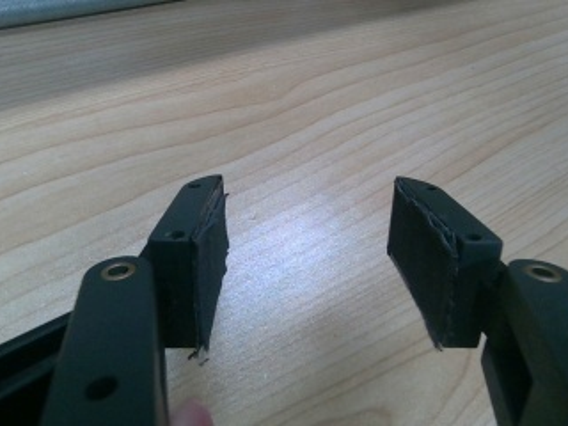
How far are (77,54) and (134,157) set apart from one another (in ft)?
0.193

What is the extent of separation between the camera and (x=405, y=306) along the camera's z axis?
133 mm

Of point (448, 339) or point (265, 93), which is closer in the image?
point (448, 339)

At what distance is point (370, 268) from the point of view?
137mm

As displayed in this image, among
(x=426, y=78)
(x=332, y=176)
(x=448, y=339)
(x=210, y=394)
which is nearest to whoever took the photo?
(x=448, y=339)

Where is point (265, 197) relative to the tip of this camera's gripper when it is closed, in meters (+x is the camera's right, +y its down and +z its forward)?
(-0.012, -0.001, 0.036)

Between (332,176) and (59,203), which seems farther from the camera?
(332,176)

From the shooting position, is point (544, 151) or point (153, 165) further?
point (544, 151)

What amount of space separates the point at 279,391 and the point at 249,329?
0.065ft

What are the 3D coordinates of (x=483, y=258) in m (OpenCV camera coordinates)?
(0.039, 0.009, 0.074)

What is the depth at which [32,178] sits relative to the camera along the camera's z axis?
0.421 feet

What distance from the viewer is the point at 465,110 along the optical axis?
195 mm

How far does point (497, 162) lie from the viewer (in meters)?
0.180

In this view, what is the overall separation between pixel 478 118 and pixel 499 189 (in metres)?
0.043

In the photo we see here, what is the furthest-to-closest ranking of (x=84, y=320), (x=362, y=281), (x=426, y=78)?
1. (x=426, y=78)
2. (x=362, y=281)
3. (x=84, y=320)

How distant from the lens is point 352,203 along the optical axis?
15.1 cm

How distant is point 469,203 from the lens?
16.3cm

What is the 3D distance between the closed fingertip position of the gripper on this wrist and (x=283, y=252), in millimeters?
32

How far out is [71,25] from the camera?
168 millimetres

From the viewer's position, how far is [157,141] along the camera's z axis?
5.76 inches

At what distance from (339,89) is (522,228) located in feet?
0.332

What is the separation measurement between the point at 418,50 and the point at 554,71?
3.63 inches

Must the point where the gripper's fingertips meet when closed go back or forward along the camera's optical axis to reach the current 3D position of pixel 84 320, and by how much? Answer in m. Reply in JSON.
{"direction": "back", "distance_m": 0.047}

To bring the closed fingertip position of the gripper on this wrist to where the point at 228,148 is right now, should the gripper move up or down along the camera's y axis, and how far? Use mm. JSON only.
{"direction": "up", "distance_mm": 21}

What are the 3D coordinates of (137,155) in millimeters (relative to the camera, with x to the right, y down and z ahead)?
(-54, -21, 142)

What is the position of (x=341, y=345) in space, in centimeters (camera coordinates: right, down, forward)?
(1.8, 4.2, 12.2)

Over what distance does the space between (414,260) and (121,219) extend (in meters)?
0.093
